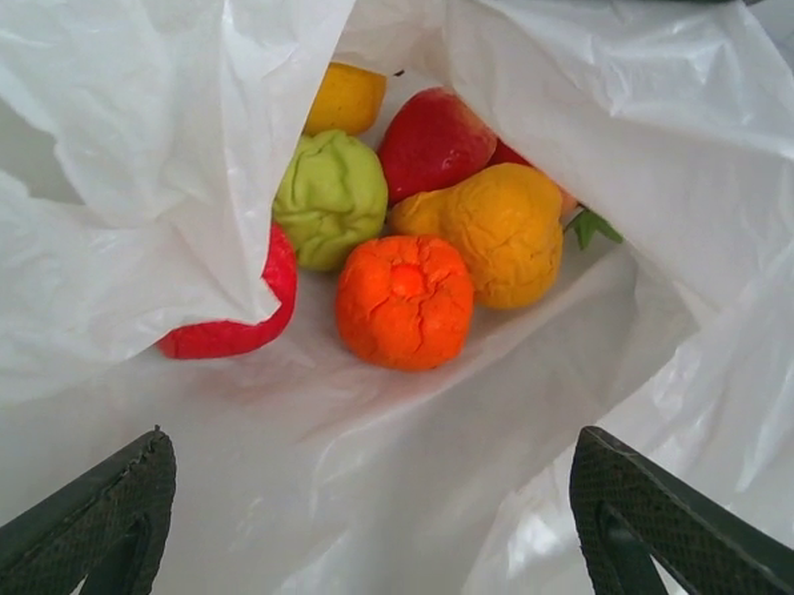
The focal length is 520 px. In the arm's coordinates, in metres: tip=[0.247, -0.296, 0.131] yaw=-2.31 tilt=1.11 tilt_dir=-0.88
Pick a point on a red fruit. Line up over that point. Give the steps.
Red fruit: at (224, 338)
Spot straight below the gripper: (284, 549)
Offset right in the picture ≈ -0.034 m
Offset up in the picture ≈ 0.068 m
Picture right, in the arm's axes = (cos(yaw), sin(yaw)) = (cos(-2.31), sin(-2.31)) = (-0.674, -0.739)
Picture up, in the arm's axes = (-sin(yaw), cos(yaw)) = (0.739, -0.674)
Move = offset right × picture right + offset up × picture up = -0.034 × (-0.674, -0.739) + 0.068 × (0.739, -0.674) = (0.073, -0.021) m
New position = tip + move = (0.247, -0.296) + (0.073, -0.021) = (0.320, -0.317) m
Distance to move = √(0.073² + (-0.021)²) = 0.076 m
Already lined up (within 0.02 m)? 0.076 ≥ 0.02, so no
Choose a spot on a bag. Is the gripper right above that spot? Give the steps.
Bag: at (336, 474)
Spot straight below the gripper: (284, 549)
Offset right in the picture ≈ 0.019 m
Offset up in the picture ≈ 0.028 m
Picture right, in the arm's axes = (cos(yaw), sin(yaw)) = (cos(-2.31), sin(-2.31)) = (-0.674, -0.739)
Picture up, in the arm's axes = (-sin(yaw), cos(yaw)) = (0.739, -0.674)
Move = offset right × picture right + offset up × picture up = 0.019 × (-0.674, -0.739) + 0.028 × (0.739, -0.674) = (0.008, -0.033) m
New position = tip + move = (0.247, -0.296) + (0.008, -0.033) = (0.255, -0.329) m
Distance to move = √(0.008² + (-0.033)²) = 0.034 m
Lined up (within 0.02 m)? 0.034 ≥ 0.02, so no
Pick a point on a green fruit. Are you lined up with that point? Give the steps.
Green fruit: at (331, 202)
Spot straight below the gripper: (284, 549)
Offset right in the picture ≈ 0.002 m
Offset up in the picture ≈ 0.126 m
Picture right, in the arm's axes = (cos(yaw), sin(yaw)) = (cos(-2.31), sin(-2.31)) = (-0.674, -0.739)
Picture up, in the arm's axes = (-sin(yaw), cos(yaw)) = (0.739, -0.674)
Move = offset right × picture right + offset up × picture up = 0.002 × (-0.674, -0.739) + 0.126 × (0.739, -0.674) = (0.092, -0.086) m
New position = tip + move = (0.247, -0.296) + (0.092, -0.086) = (0.339, -0.382) m
Distance to move = √(0.092² + (-0.086)²) = 0.126 m
Lined up (within 0.02 m)? 0.126 ≥ 0.02, so no
